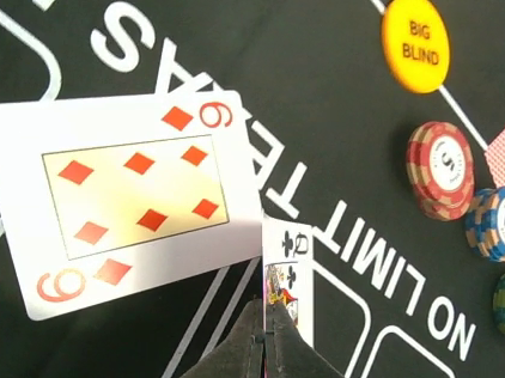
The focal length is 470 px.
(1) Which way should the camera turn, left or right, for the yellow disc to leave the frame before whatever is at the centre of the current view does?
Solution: left
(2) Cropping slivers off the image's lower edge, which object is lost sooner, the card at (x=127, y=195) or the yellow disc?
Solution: the card
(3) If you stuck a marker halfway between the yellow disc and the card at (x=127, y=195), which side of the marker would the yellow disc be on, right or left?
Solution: right
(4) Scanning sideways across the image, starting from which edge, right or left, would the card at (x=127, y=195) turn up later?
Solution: right
